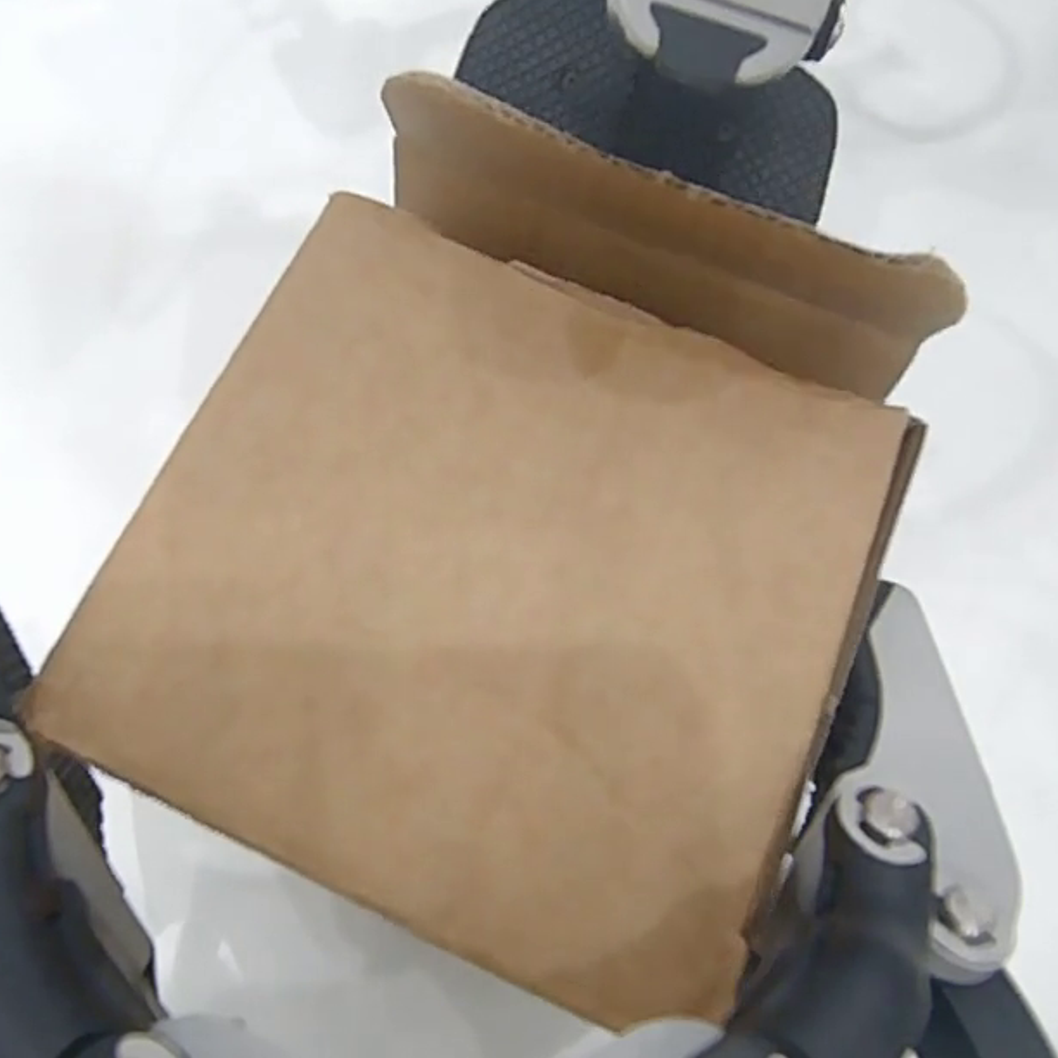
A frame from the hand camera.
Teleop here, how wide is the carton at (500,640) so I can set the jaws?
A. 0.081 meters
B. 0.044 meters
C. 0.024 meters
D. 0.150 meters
A

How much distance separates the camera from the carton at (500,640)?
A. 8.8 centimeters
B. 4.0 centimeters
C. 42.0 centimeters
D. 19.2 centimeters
A

